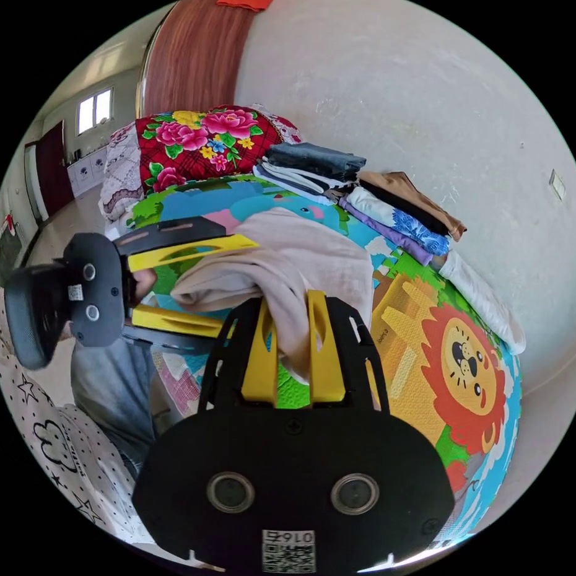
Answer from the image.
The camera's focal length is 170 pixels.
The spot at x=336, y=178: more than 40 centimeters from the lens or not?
yes
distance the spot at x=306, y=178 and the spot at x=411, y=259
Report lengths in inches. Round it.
18 inches
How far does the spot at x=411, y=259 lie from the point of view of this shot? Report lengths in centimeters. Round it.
48 centimeters
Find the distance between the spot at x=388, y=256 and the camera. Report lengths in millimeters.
455 millimeters
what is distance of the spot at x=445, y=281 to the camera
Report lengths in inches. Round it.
17 inches
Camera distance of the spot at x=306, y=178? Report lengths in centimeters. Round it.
57 centimeters
